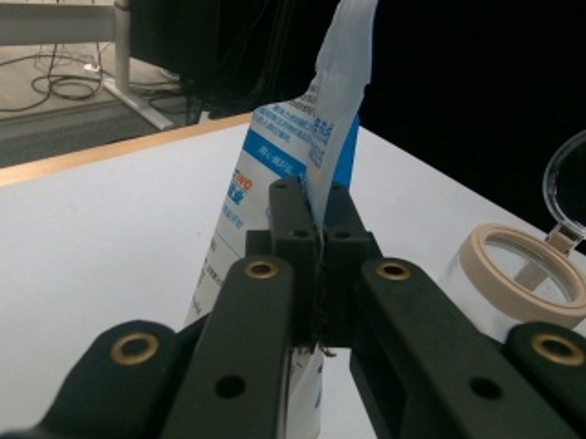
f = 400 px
how far away is pixel column 158, row 119 from the camera in this shot
A rough figure will do. Answer in a sentence.
Answer:
It's 1734 millimetres away.
Find the distance between pixel column 271, row 313 and the camera. A rough figure will do. Answer in a sentence.
Answer:
I'd say 65 millimetres.
Is pixel column 564, row 180 further away from the camera than pixel column 202, row 130?
Answer:
No
Work out how far pixel column 138, row 121 is from the camera's viewpoint. A rough figure will do. Tell me briefly.
Answer:
Depth: 1706 millimetres.
I'd like to know the distance between pixel column 138, row 121 and pixel column 271, row 313. A rough figure will do. Tell me briefly.
Answer:
Best guess: 1828 millimetres.
i need the depth for pixel column 581, row 291
A rough figure will do. Answer in a sentence.
Answer:
It's 252 millimetres away.
Camera-to-pixel column 266, row 313 range? A rough figure will do. Tell me briefly.
Answer:
Roughly 65 millimetres.
